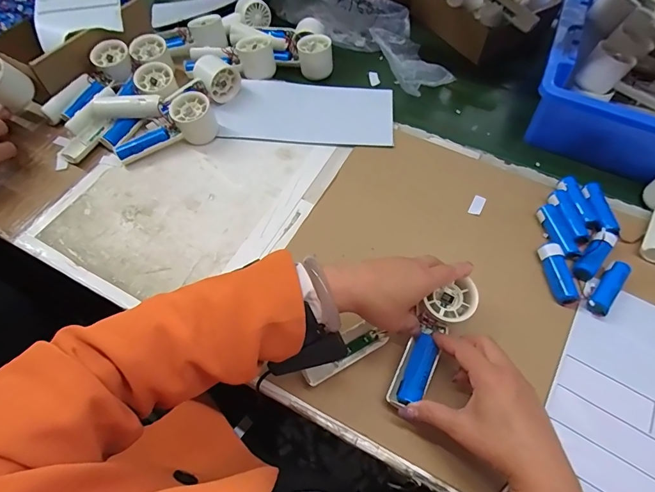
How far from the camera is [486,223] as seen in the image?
53.0cm

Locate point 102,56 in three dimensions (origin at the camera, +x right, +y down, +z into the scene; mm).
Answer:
(-358, -300, 614)

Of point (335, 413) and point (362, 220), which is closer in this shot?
point (335, 413)

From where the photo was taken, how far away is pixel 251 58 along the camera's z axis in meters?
0.646

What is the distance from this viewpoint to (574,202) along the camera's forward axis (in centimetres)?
51.6

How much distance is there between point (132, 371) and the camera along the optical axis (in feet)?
0.934

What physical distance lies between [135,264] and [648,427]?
0.590 meters

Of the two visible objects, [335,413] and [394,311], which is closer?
[394,311]

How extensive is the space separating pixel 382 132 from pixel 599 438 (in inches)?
17.89

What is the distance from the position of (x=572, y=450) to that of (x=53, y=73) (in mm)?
821

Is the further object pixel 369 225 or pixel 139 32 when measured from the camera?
pixel 139 32

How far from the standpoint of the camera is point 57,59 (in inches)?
22.85

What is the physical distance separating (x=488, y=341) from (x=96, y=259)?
46.6cm

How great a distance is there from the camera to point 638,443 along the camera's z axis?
385mm

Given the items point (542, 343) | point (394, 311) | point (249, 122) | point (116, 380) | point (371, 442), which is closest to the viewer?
point (116, 380)

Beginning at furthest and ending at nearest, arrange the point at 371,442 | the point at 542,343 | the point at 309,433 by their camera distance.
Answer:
1. the point at 309,433
2. the point at 542,343
3. the point at 371,442

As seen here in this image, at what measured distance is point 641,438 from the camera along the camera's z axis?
38.7cm

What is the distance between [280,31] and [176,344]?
24.11 inches

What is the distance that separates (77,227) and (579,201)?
2.183ft

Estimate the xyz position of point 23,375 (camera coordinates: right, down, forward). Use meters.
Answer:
(-0.201, 0.085, 0.254)

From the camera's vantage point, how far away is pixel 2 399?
239mm

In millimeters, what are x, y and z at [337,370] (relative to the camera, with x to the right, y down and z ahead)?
(10, 128, 401)

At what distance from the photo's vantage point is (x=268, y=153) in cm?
58.3
